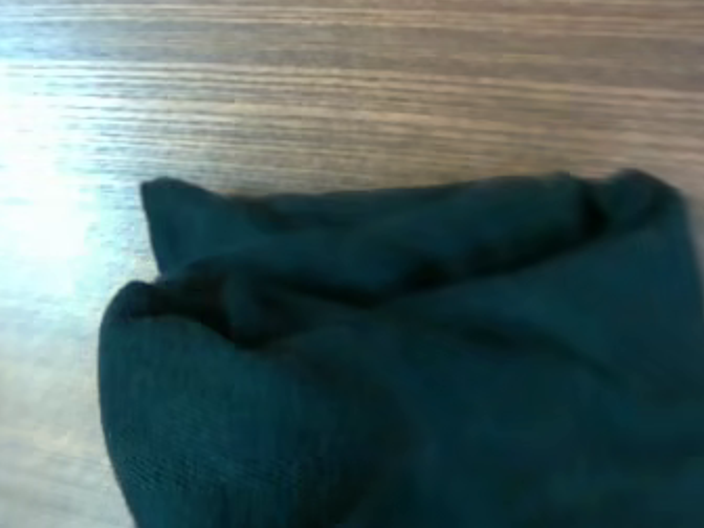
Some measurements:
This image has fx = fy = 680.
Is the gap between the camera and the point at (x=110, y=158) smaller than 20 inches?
yep
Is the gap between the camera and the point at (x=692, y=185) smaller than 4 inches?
nope
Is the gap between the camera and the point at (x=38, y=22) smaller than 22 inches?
yep
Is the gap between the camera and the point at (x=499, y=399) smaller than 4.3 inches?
nope
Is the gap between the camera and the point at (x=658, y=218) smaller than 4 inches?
nope
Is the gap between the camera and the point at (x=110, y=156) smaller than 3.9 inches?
nope
